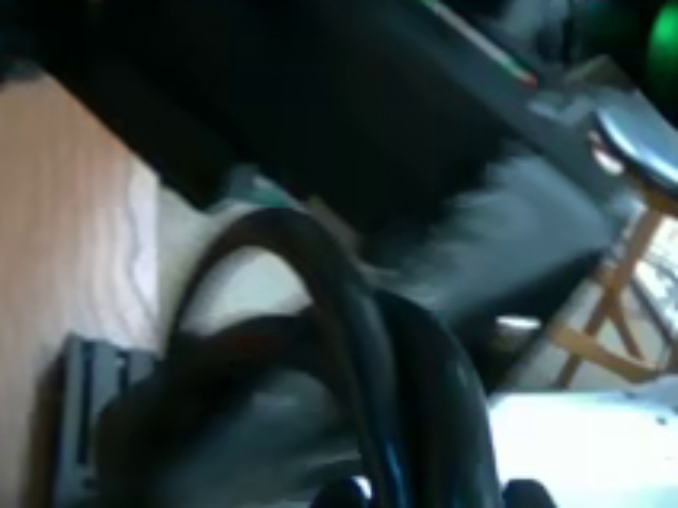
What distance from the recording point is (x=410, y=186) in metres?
0.187

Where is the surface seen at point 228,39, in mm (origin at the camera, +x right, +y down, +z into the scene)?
(-21, -43, 207)

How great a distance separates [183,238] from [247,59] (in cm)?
55.3

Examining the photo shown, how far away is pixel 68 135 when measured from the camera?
77.9 centimetres

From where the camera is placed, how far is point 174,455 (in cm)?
14.2

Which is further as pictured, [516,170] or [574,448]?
[574,448]

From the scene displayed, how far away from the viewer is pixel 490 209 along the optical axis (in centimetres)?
15.7

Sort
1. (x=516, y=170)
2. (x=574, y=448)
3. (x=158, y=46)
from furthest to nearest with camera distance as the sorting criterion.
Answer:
(x=574, y=448)
(x=158, y=46)
(x=516, y=170)

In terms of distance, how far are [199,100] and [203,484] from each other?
0.096 metres

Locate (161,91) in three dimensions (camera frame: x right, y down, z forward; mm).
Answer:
(-36, -34, 218)

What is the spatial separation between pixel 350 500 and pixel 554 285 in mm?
79

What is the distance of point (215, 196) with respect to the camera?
0.712 ft

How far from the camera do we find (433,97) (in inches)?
6.99

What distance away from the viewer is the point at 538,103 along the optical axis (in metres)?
0.178

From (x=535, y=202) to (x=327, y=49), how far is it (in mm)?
54

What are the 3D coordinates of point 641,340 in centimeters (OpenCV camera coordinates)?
(68.5, 19.4, 231.5)

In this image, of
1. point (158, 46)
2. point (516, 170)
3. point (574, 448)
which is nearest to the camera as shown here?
point (516, 170)

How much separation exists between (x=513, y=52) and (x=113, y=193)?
1.937 feet

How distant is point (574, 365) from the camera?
7.195 ft

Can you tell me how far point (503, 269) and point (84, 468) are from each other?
1.323ft

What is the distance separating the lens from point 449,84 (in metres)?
0.175

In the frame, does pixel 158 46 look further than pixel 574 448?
No
